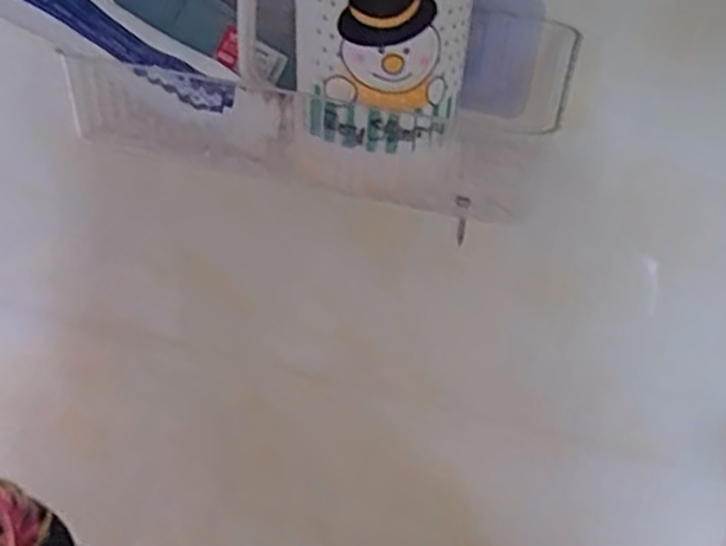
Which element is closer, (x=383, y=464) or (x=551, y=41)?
(x=551, y=41)

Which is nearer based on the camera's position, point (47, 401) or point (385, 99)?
point (385, 99)

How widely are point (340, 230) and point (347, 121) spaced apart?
0.476ft

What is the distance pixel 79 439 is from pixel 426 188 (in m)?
0.409

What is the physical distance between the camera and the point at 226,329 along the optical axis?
1.896ft

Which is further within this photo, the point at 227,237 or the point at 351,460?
the point at 351,460

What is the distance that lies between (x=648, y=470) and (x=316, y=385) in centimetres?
23.6

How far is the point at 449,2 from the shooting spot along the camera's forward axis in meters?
0.332

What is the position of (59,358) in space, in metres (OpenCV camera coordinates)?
(-0.230, 0.064, 0.627)

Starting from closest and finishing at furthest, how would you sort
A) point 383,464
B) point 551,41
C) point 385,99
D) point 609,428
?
point 385,99 < point 551,41 < point 609,428 < point 383,464

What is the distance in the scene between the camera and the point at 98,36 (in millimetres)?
380

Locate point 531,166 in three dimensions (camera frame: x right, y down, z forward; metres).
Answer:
(0.095, -0.060, 0.435)

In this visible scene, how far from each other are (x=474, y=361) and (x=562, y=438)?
0.270 ft

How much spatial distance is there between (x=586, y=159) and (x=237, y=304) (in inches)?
10.44

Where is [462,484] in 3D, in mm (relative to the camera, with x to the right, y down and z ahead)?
(72, 152, 575)

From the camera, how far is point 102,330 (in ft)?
2.000

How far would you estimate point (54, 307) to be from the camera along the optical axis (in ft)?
1.998

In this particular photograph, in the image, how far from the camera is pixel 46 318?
615 mm

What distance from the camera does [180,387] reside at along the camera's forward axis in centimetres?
61.3

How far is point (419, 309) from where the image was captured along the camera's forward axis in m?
0.511

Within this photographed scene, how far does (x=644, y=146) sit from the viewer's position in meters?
0.422

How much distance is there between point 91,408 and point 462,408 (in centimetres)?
29.0

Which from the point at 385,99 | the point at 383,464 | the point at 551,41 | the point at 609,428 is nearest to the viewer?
the point at 385,99
